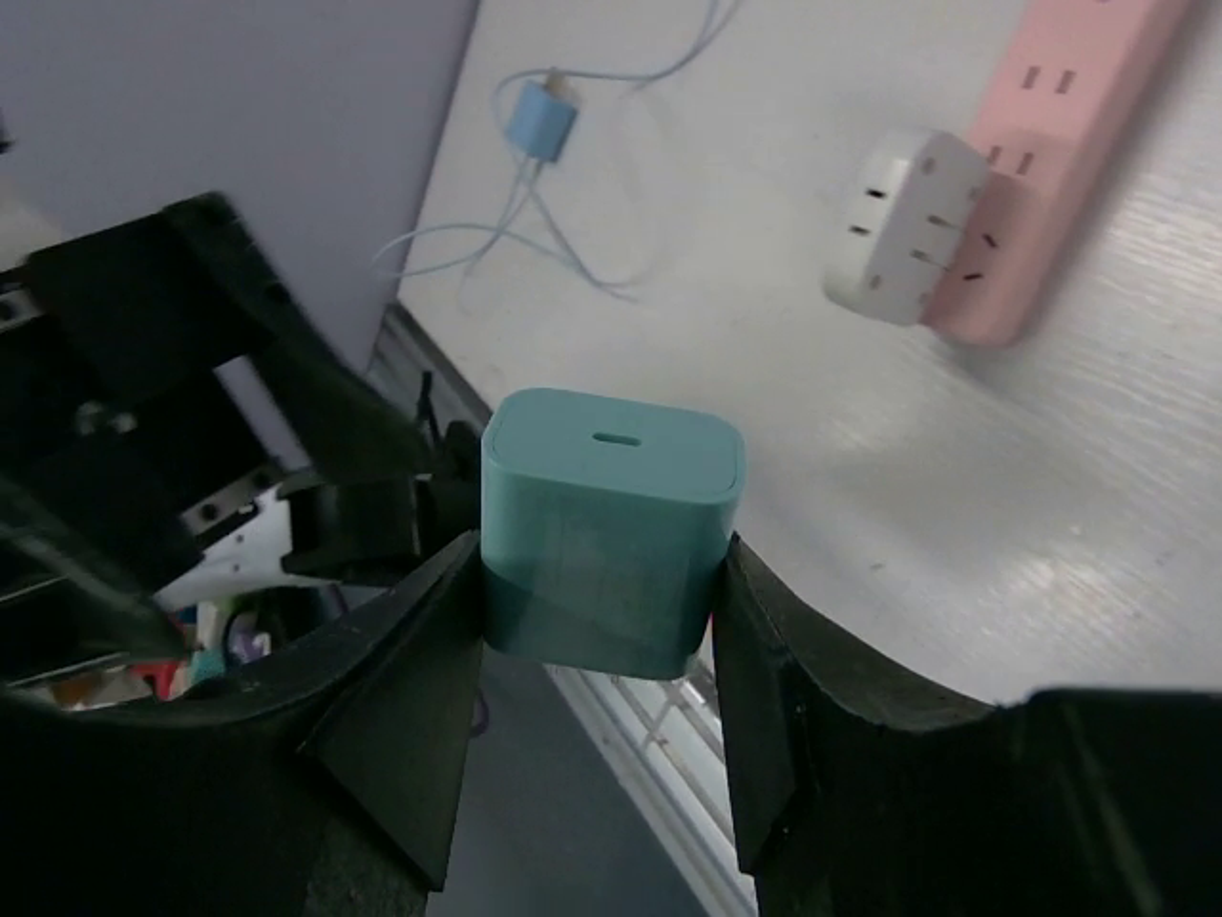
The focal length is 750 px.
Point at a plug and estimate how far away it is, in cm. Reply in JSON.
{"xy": [923, 180], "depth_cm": 24.8}
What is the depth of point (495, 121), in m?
0.611
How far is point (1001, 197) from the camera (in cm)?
27.3
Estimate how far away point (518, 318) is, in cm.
57.0
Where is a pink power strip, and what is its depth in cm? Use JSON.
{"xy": [1072, 77], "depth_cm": 25.9}
